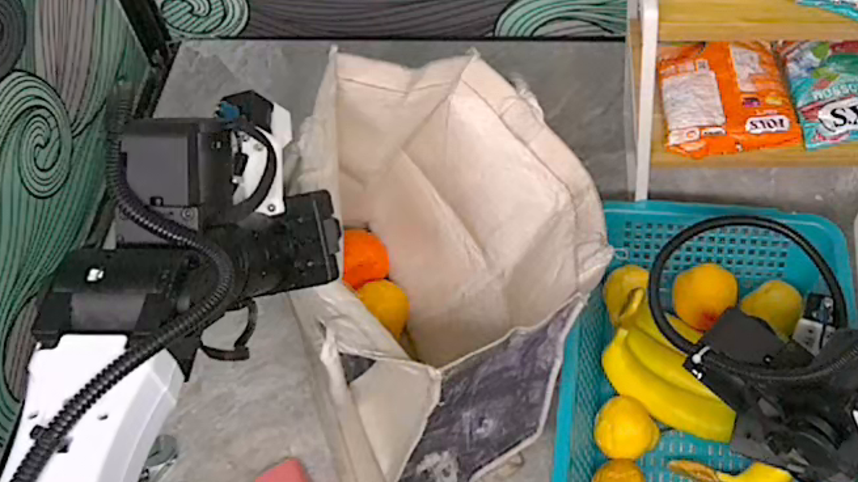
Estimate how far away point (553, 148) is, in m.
0.903
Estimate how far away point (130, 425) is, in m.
0.476
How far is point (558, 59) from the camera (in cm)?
121.5
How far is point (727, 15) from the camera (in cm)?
78.5
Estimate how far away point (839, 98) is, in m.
0.928
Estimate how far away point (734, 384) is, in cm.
70.0
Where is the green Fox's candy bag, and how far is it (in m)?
(844, 91), 0.933 m
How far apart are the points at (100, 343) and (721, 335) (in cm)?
41.1
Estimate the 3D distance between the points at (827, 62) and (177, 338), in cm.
67.2
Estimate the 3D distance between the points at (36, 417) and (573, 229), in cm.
49.1
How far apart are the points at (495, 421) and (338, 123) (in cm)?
29.5
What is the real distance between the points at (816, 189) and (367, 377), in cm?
56.0
